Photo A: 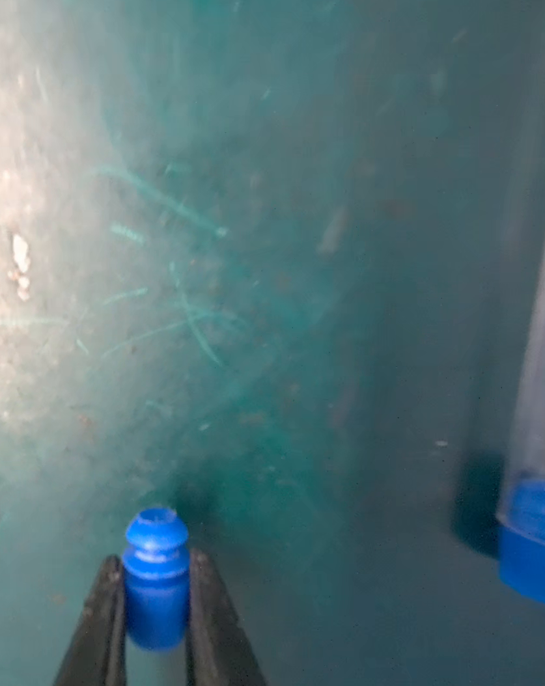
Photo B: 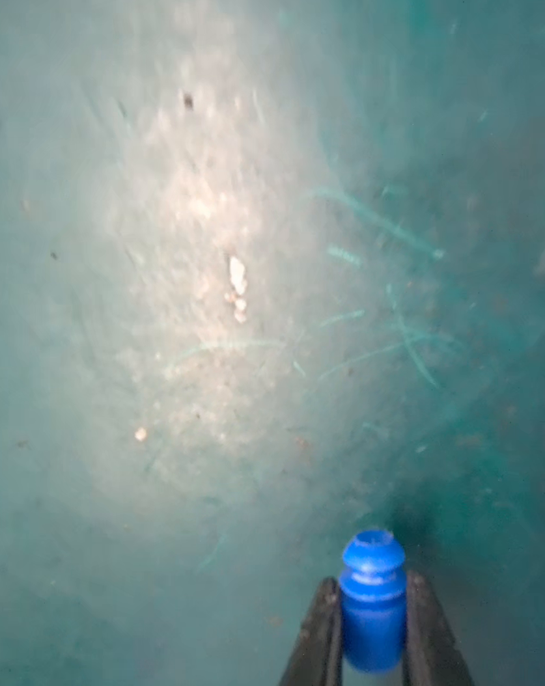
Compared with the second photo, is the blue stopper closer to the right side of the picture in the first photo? no
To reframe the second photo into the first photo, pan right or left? right
